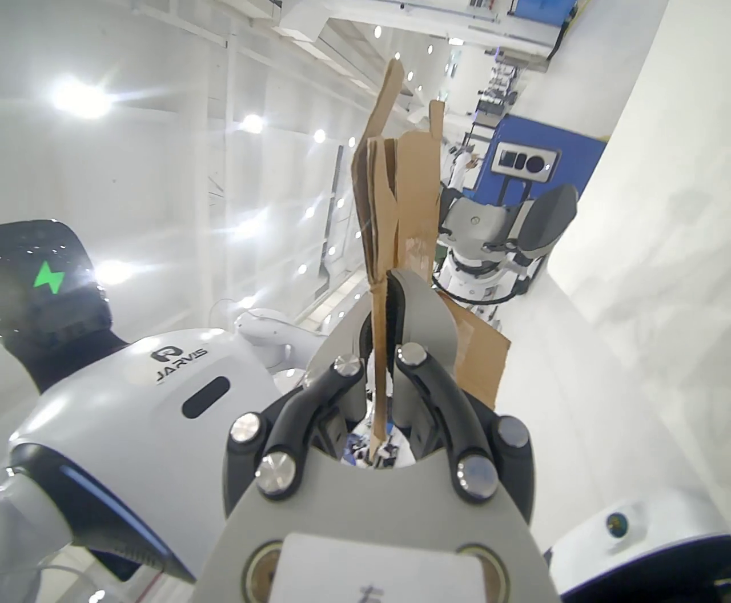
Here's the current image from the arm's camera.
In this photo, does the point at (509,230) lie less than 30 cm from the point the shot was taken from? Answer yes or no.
yes
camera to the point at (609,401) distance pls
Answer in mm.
964 mm
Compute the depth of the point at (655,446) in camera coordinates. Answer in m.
0.708 m
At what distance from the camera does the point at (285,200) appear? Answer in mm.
5072 mm
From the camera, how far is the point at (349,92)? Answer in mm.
5508 mm
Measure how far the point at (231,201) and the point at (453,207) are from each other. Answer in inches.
180.7 in
